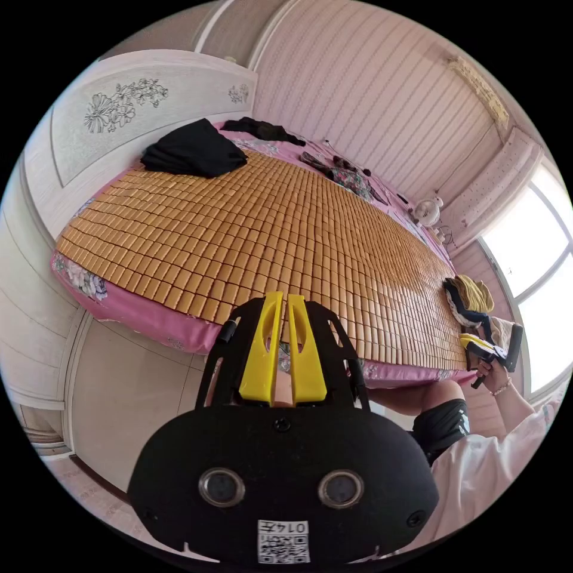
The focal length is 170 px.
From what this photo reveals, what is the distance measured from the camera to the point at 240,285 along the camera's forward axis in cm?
30.8

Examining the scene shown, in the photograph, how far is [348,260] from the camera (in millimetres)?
457

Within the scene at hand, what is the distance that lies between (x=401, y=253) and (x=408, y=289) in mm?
214

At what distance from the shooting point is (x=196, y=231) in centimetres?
32.7

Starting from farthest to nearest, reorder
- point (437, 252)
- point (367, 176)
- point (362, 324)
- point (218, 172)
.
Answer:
point (367, 176)
point (437, 252)
point (218, 172)
point (362, 324)

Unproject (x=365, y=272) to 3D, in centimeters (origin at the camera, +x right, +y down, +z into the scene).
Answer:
(22.7, -5.8, 46.6)

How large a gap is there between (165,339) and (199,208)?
0.323 metres

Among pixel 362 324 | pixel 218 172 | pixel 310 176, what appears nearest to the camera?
pixel 362 324

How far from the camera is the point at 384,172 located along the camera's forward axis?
4.756 ft

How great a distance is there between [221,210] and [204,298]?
0.810 ft

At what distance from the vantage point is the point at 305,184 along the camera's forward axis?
618 millimetres

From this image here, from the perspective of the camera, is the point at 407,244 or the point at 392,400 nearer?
the point at 392,400

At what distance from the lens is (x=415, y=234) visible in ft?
3.011

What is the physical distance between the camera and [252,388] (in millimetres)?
62

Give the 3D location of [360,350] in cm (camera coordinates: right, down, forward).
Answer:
(15.5, 12.6, 33.4)

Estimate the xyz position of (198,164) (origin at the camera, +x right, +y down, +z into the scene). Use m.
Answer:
(-0.297, -0.418, 0.406)

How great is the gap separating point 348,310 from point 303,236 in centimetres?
22.3

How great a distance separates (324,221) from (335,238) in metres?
0.076

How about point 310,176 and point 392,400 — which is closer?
point 392,400

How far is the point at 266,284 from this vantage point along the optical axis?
0.329 metres

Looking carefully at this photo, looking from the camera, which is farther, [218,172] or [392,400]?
[392,400]

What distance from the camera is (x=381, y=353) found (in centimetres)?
35.1

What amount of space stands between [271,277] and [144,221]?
1.120ft
